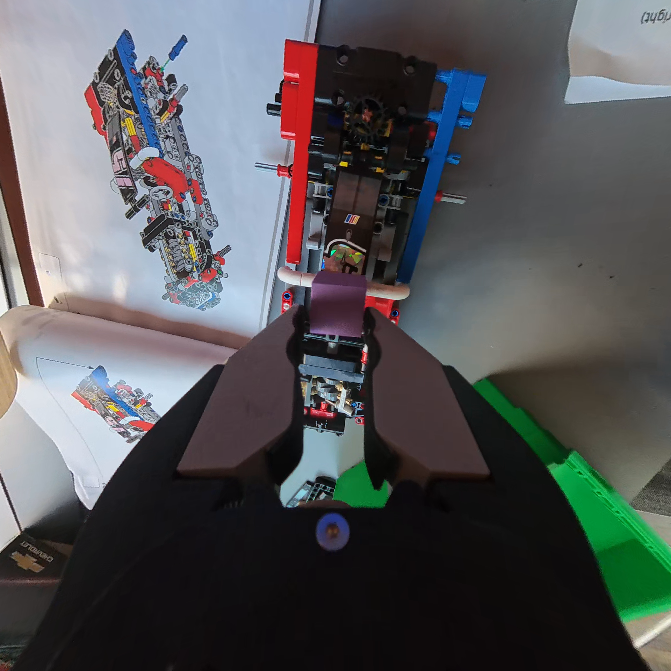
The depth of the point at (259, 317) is 23.4 cm.
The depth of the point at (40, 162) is 20.0 cm.
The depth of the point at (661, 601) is 26.2 cm.
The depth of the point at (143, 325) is 24.3 cm.
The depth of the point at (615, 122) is 17.1 cm.
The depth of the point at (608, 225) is 19.3 cm.
